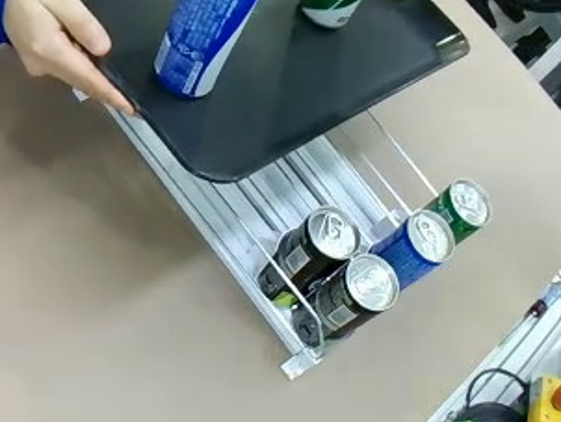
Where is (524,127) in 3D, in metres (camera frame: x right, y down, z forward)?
(0.380, -0.132, 0.995)

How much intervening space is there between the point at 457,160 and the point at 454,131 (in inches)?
1.99

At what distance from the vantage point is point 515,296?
816 mm

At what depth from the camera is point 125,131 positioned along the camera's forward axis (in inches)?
27.03

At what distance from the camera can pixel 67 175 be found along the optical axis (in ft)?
2.09

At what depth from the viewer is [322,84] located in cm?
60.1

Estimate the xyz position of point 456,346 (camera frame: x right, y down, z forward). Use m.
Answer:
(0.202, 0.151, 0.739)

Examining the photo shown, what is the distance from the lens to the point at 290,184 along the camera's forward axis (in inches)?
28.96

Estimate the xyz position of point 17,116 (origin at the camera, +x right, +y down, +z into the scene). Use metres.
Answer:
(-0.265, -0.100, 0.644)

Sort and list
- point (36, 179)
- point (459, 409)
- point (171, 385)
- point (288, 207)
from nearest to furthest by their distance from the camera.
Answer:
point (171, 385)
point (36, 179)
point (288, 207)
point (459, 409)

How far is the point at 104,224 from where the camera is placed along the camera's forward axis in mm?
629

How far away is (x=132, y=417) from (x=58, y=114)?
318 mm

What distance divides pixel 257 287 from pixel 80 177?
20.5 cm

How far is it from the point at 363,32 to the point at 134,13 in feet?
0.77

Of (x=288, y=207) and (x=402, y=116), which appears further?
(x=402, y=116)

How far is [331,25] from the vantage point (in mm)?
638

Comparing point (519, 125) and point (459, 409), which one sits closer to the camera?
point (459, 409)

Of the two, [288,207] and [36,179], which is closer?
[36,179]

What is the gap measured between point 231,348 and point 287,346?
0.193 feet

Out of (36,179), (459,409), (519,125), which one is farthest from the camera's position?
(519,125)

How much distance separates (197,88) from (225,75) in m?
0.04

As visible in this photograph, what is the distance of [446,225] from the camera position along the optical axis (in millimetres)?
609

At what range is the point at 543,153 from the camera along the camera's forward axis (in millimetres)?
985
